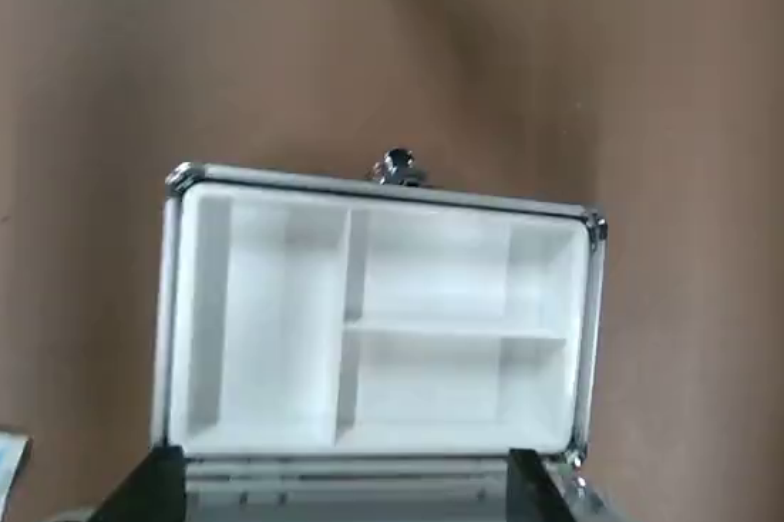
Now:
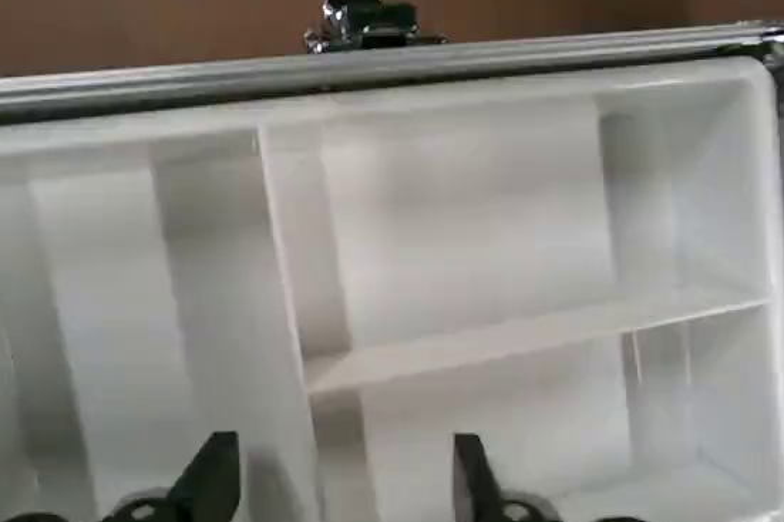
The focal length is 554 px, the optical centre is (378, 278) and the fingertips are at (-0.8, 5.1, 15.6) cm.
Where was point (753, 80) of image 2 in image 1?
[579, 231]
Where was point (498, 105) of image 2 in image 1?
[463, 219]
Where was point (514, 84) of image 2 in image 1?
[472, 212]
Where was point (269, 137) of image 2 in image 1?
[351, 214]
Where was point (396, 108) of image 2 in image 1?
[413, 211]
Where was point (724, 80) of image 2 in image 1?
[567, 229]
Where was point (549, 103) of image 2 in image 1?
[488, 222]
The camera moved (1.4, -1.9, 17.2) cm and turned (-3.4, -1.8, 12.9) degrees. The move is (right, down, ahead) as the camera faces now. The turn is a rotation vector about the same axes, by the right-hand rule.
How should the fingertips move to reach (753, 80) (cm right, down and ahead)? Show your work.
Match in image 1: (579, 231)
Lens distortion: small
Corrected for the turn = (579, 231) rotated by (3.4, 1.8, -12.9) degrees = (581, 150)
Disparity in x = 581 - 753 = -172 px
Pixels from centre = 581 - 378 = 203 px
Depth = (focal length · move right - pixels from centre · move ahead) / disparity = (554 · 1.4 - 203 · 17.2) / (-172) = (775.6 - 3491.6) / (-172) = -2716 / (-172) = 15.8 cm
Right of the camera = (x - centre x) · depth / focal length = (753 - 378) · 15.8 / 554 = 10.7 cm
Down from the camera = (y - centre y) · depth / focal length = (80 - 278) · 15.8 / 554 = -5.6 cm
From the fingertips = (right, down, depth) - fingertips = (10.7, -5.6, 15.8) - (-0.8, 5.1, 15.6) = (11.5, -10.7, 0.2) cm
Would closing now pinch that exact spot? no
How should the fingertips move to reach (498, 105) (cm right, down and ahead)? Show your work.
Match in image 1: (463, 219)
Lens distortion: small
Corrected for the turn = (463, 219) rotated by (3.4, 1.8, -12.9) degrees = (462, 166)
Disparity in y = 166 - 105 = 61 px
Pixels from centre = 166 - 278 = -112 px
Depth = (focal length · move down - pixels from centre · move ahead) / disparity = (554 · (-1.9) - (-112) · 17.2) / 61 = (-1052.6 - (-1926.4)) / 61 = 873.8 / 61 = 14.3 cm
Right of the camera = (x - centre x) · depth / focal length = (498 - 378) · 14.3 / 554 = 3.1 cm
Down from the camera = (y - centre y) · depth / focal length = (105 - 278) · 14.3 / 554 = -4.5 cm
From the fingertips = (right, down, depth) - fingertips = (3.1, -4.5, 14.3) - (-0.8, 5.1, 15.6) = (3.9, -9.6, -1.3) cm
Would closing now pinch that exact spot? no
